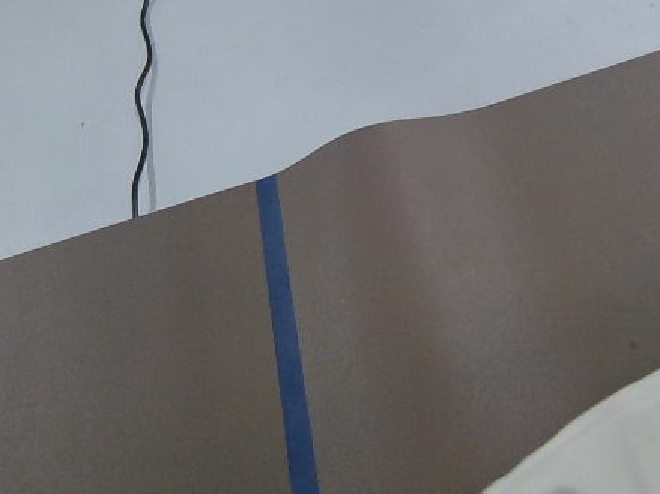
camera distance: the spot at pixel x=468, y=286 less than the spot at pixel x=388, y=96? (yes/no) Yes
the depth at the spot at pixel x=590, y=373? ~23.2 cm
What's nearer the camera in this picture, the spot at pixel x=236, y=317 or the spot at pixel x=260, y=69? The spot at pixel x=236, y=317
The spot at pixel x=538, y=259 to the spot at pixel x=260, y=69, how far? ~30.7 cm
